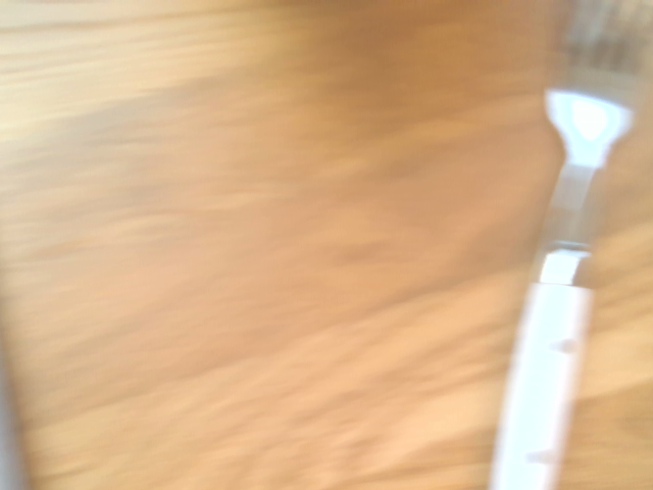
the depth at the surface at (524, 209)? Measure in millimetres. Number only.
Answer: 221
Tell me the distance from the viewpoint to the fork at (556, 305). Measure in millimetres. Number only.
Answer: 220
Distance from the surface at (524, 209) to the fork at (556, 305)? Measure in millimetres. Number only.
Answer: 36
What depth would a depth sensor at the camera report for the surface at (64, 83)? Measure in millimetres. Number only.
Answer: 222
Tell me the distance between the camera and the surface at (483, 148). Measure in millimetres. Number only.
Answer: 222
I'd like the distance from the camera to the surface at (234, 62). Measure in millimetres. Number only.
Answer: 222
